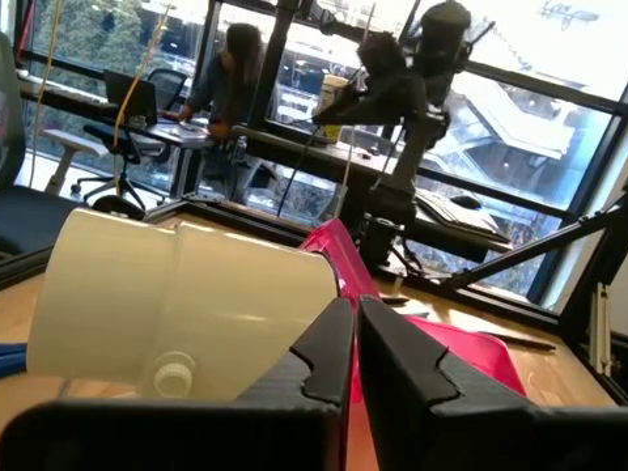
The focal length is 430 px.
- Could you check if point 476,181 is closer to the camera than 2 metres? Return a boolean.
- false
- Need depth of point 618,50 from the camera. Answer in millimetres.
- 2831 millimetres from the camera.
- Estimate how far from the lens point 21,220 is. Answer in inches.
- 49.6 inches or so.
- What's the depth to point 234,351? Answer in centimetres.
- Maybe 19.7 centimetres.
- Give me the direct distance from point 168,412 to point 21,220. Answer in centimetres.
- Roughly 151.1 centimetres in a straight line.
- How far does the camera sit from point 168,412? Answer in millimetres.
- I'd estimate 35 millimetres.
